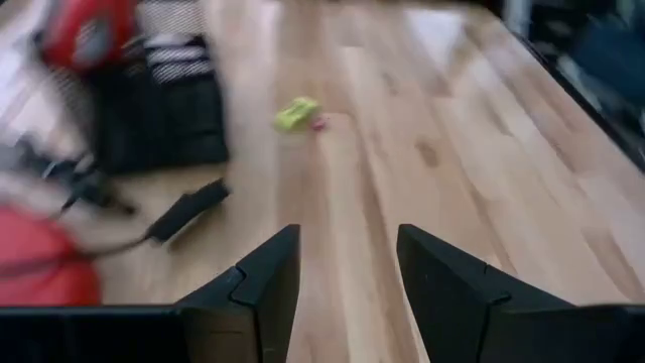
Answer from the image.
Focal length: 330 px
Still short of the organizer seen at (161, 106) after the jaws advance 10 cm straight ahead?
Yes
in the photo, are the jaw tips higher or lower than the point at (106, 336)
Higher
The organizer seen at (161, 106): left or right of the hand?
Left
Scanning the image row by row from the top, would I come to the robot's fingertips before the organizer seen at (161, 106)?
No
